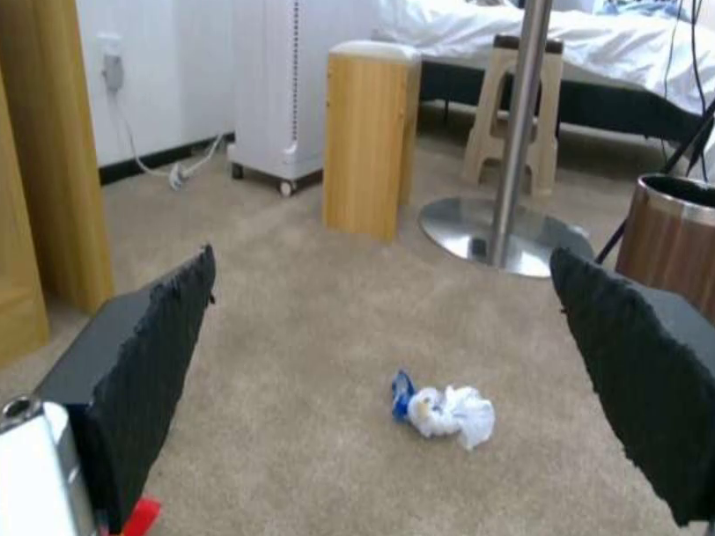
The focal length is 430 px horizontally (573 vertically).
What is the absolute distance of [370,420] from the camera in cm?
75.6

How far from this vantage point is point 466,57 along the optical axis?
2.352 meters

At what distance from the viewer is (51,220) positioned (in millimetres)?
877

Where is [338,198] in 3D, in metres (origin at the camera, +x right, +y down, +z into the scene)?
(-0.061, -0.172, 1.382)

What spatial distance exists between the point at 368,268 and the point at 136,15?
3.900 feet

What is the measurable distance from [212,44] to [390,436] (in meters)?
1.718

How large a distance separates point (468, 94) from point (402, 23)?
0.493 m

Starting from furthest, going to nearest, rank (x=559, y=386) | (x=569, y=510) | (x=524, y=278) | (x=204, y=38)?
(x=204, y=38)
(x=524, y=278)
(x=559, y=386)
(x=569, y=510)

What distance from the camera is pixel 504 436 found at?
0.755 meters

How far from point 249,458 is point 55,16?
0.659m

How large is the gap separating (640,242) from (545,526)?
642 mm

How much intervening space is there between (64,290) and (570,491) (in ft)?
3.432

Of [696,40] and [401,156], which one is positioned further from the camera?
[696,40]

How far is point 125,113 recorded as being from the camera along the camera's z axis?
1.614 metres

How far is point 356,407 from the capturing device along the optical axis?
77.6cm

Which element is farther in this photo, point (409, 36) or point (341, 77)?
point (409, 36)

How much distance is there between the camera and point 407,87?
4.125ft

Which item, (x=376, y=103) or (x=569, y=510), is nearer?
(x=569, y=510)

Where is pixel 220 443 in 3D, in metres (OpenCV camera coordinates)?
(-0.221, 0.211, 0.682)

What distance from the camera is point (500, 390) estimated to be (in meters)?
0.850

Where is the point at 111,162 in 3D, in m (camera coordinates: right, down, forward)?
(-0.943, -0.305, 1.604)

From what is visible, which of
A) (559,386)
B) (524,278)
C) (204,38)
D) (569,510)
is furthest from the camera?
(204,38)

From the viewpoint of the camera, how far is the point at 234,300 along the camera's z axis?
1.021 metres
